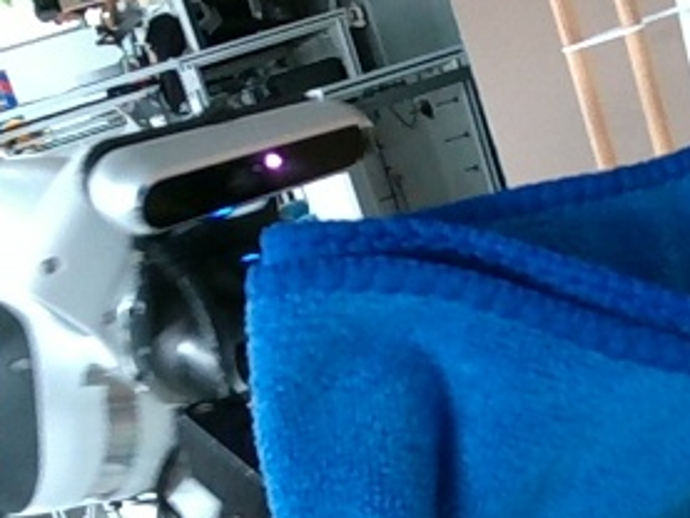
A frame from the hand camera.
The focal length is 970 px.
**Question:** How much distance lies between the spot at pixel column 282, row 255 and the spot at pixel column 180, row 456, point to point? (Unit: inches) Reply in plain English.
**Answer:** The spot at pixel column 282, row 255 and the spot at pixel column 180, row 456 sit about 9.9 inches from each other.

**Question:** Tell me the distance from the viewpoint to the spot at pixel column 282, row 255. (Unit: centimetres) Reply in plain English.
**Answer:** The spot at pixel column 282, row 255 lies at roughly 14.0 centimetres from the camera.

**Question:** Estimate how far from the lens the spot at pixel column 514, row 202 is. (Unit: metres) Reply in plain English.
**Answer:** The camera sees the spot at pixel column 514, row 202 at a depth of 0.148 metres.

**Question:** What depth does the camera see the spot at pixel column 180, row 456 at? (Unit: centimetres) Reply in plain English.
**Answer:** From the viewpoint of this photo, the spot at pixel column 180, row 456 is 37.3 centimetres away.

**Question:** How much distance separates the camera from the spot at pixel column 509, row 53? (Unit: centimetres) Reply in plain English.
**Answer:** The spot at pixel column 509, row 53 sits 110.1 centimetres from the camera.

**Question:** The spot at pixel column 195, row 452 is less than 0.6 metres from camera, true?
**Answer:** Yes.

